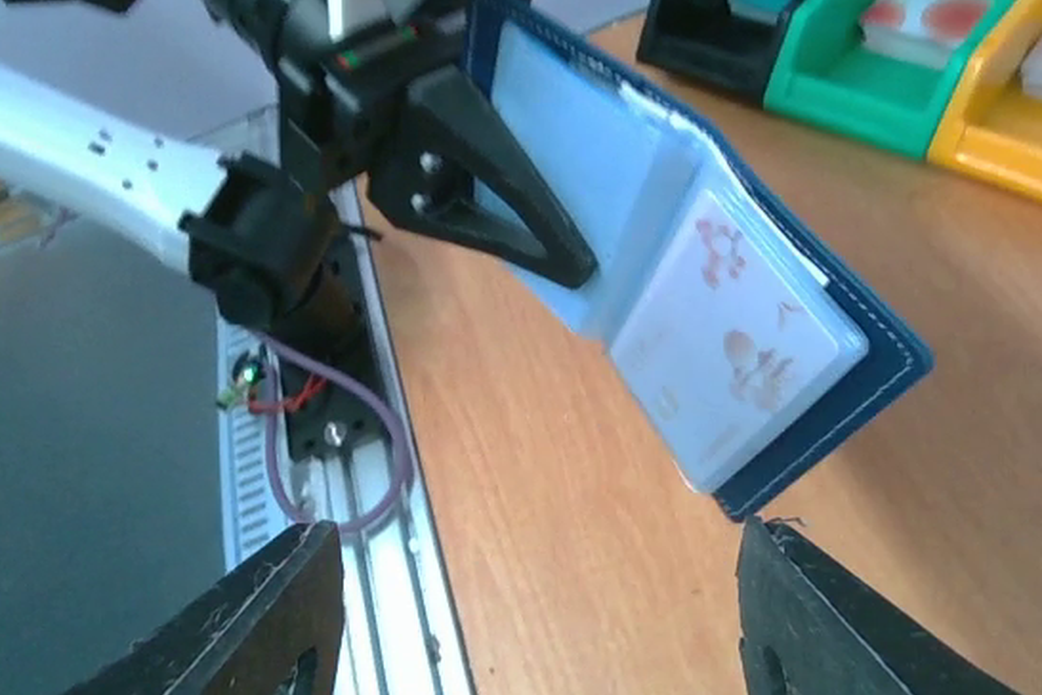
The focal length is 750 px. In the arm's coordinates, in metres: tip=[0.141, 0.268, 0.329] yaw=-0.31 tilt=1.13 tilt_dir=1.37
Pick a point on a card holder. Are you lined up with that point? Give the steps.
Card holder: pixel (750, 396)
Spot straight below the gripper: below the picture
Gap right in the picture ≈ 0.037 m
Gap up in the picture ≈ 0.071 m
Picture right, in the arm's axes = (cos(yaw), sin(yaw)) = (cos(-0.31), sin(-0.31)) = (0.952, -0.305)
Picture up, in the arm's axes = (-sin(yaw), cos(yaw)) = (0.305, 0.952)
Move = gap right · picture right + gap up · picture up = 0.037 · (0.952, -0.305) + 0.071 · (0.305, 0.952) = (0.057, 0.056) m
Goal = tip + move = (0.141, 0.268) + (0.057, 0.056) = (0.198, 0.324) m
Length of the move = √(0.057² + 0.056²) = 0.080 m
Lined up (within 0.02 m)? 0.080 ≥ 0.02, so no
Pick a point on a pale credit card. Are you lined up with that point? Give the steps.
Pale credit card: pixel (733, 340)
Spot straight below the gripper: below the picture
Gap right in the picture ≈ 0.034 m
Gap up in the picture ≈ 0.082 m
Picture right, in the arm's axes = (cos(yaw), sin(yaw)) = (cos(-0.31), sin(-0.31)) = (0.952, -0.305)
Picture up, in the arm's axes = (-sin(yaw), cos(yaw)) = (0.305, 0.952)
Move = gap right · picture right + gap up · picture up = 0.034 · (0.952, -0.305) + 0.082 · (0.305, 0.952) = (0.057, 0.068) m
Goal = tip + move = (0.141, 0.268) + (0.057, 0.068) = (0.198, 0.336) m
Length of the move = √(0.057² + 0.068²) = 0.089 m
Lined up (within 0.02 m)? 0.089 ≥ 0.02, so no
